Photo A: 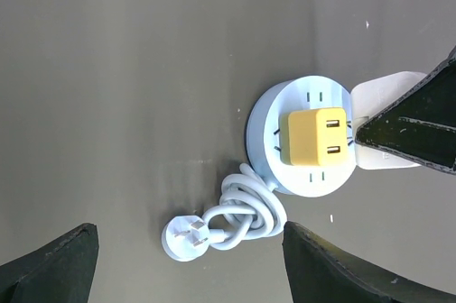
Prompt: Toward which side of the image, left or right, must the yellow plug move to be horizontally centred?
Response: left

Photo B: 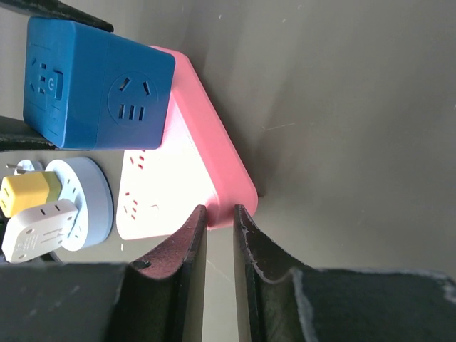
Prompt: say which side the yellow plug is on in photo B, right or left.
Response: left

